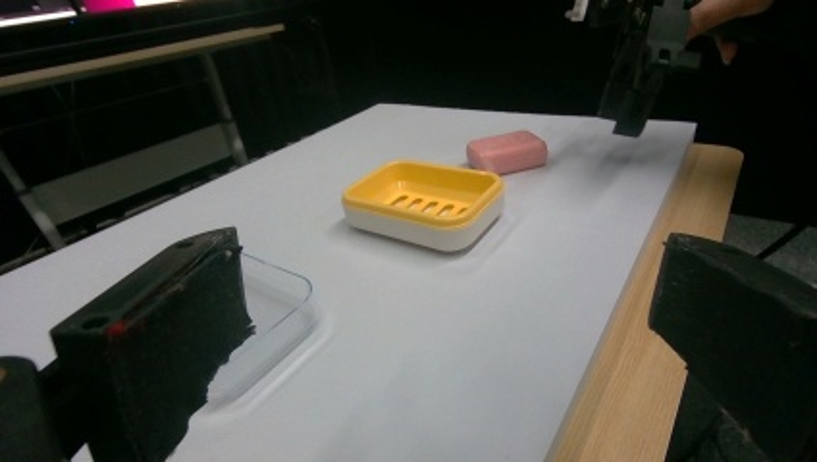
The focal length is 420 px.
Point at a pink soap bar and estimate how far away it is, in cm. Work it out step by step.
Location: (505, 153)
Endpoints: (468, 160), (545, 145)
Span in the image = sqrt((545 - 468)**2 + (160 - 145)**2) = 78 px
True span ~ 8.4 cm
Distance from the camera = focal length * true span / span in the image = 420 * 8.4 / 78 = 45.2 cm
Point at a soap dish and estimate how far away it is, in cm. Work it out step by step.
Location: (438, 191)
Endpoints: (344, 192), (498, 216)
Span in the image = sqrt((498 - 344)**2 + (216 - 192)**2) = 156 px
True span ~ 14.0 cm
Distance from the camera = focal length * true span / span in the image = 420 * 14.0 / 156 = 37.7 cm
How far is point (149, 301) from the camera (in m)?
0.064
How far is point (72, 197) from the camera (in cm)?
145.1
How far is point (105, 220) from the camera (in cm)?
164.9
